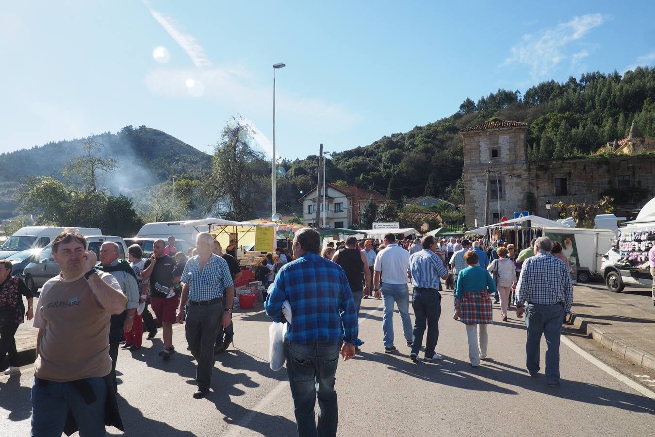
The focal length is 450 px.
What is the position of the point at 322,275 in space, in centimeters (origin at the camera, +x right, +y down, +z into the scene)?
(-4, 44, 352)

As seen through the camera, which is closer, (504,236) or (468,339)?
(468,339)

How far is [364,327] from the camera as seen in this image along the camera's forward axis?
32.0 feet

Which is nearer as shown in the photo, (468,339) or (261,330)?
(468,339)

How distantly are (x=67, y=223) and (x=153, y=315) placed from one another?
26.4 m

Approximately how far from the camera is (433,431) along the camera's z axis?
4.16 metres

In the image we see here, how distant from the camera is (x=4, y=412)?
4.73 m

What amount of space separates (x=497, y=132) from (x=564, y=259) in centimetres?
3504

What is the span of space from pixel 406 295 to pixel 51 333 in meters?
5.47

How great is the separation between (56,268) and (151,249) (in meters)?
3.53

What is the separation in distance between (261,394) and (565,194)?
44.9 m

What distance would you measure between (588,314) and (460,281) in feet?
19.5

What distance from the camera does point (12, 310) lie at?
5953 millimetres

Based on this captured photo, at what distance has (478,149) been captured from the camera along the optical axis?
4481cm

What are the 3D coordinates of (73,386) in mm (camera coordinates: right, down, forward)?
(-1697, 1120, 2996)

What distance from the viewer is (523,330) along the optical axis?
9.53 metres

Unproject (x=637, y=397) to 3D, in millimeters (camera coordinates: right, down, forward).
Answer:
(3589, 2077, 5195)

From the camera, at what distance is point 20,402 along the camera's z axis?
16.6ft

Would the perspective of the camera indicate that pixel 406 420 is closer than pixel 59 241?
No

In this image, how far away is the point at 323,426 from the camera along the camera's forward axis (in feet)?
11.2

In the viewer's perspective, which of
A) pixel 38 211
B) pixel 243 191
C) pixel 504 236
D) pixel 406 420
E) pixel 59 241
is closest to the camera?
pixel 59 241

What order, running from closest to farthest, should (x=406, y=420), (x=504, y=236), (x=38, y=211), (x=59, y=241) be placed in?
(x=59, y=241) < (x=406, y=420) < (x=504, y=236) < (x=38, y=211)

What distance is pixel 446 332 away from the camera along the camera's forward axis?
9.03 meters
